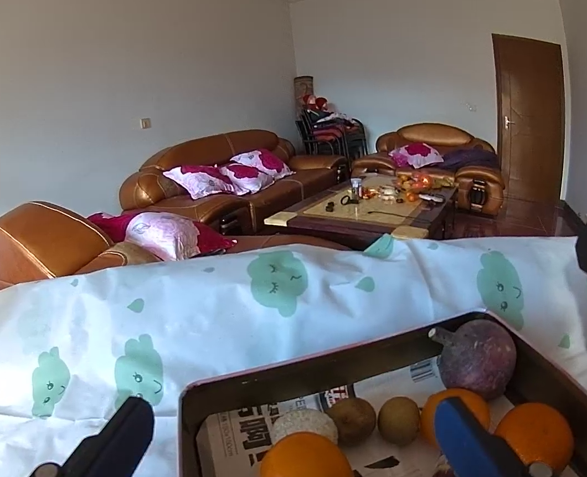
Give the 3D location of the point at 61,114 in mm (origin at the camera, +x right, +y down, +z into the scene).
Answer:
(-1609, -968, 1890)

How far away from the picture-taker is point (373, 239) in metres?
1.405

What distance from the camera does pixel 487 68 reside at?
3.232m

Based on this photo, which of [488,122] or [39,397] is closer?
[39,397]

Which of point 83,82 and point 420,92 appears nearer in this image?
point 83,82

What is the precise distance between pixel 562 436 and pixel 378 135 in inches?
173.24

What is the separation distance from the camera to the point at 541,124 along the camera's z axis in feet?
10.281

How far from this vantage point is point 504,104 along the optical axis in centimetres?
330.3

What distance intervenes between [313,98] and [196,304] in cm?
433.4

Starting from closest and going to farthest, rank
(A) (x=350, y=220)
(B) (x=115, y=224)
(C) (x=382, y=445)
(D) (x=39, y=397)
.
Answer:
(C) (x=382, y=445)
(D) (x=39, y=397)
(B) (x=115, y=224)
(A) (x=350, y=220)

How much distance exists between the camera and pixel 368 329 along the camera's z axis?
0.710 feet

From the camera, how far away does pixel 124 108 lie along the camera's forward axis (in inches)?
92.28

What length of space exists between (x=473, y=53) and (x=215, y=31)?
2.918 meters

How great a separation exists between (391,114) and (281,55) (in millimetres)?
1613

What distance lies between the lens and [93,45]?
198.9cm

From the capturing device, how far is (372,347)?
18.4 centimetres

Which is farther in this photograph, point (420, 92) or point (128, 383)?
point (420, 92)

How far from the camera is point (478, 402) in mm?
142

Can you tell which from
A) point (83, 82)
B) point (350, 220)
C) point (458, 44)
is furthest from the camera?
point (458, 44)

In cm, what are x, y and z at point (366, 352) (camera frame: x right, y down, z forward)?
(4.3, 6.5, 18.4)

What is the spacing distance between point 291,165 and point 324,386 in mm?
3389

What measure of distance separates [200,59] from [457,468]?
3.556 m

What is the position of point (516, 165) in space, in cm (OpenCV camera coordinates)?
(270.3, -103.2, 345.8)
